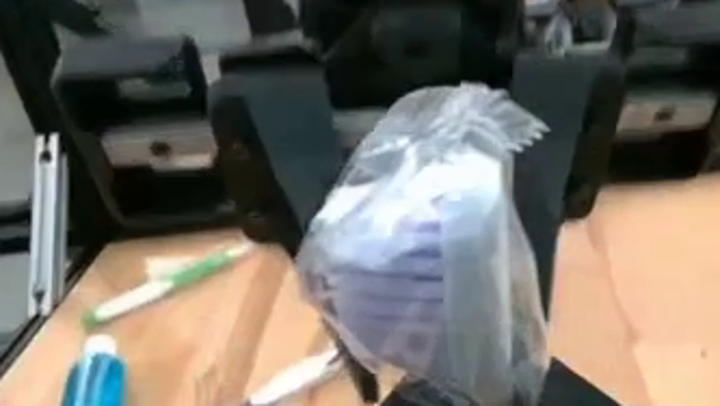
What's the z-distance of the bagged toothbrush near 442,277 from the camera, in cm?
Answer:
approximately 8.9 centimeters
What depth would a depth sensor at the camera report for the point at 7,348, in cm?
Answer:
approximately 52.2 centimeters
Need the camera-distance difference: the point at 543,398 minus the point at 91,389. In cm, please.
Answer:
approximately -34.3 centimeters
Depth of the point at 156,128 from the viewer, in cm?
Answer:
approximately 19.1 centimeters
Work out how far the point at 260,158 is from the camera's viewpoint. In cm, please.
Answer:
approximately 16.8 centimeters
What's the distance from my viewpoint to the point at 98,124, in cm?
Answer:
approximately 18.8 centimeters
